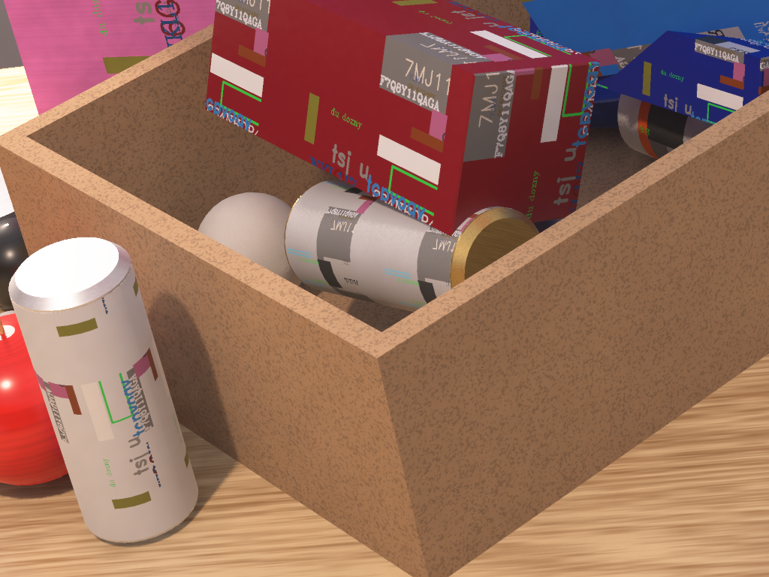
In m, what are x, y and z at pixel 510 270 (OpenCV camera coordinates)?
(0.051, -0.007, 0.965)

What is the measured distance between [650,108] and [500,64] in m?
0.204

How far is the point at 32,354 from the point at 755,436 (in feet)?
1.034

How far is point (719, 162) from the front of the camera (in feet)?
3.351

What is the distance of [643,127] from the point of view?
1.208 m

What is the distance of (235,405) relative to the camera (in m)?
1.066

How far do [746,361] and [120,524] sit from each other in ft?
0.953

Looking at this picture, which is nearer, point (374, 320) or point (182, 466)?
point (182, 466)

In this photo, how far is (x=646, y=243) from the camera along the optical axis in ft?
3.312

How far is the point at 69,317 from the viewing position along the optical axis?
98.8 cm

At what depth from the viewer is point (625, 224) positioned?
0.997 m

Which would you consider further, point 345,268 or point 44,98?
point 44,98

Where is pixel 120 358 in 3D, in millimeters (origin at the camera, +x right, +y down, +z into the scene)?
(-112, 30, 1006)

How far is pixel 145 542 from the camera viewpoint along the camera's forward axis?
1.059 meters

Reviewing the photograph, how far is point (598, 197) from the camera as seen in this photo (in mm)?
998

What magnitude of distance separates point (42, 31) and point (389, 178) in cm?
38.6

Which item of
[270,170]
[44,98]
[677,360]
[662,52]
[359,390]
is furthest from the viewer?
[44,98]

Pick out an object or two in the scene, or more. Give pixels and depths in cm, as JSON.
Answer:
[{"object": "can", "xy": [390, 246], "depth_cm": 105.0}]
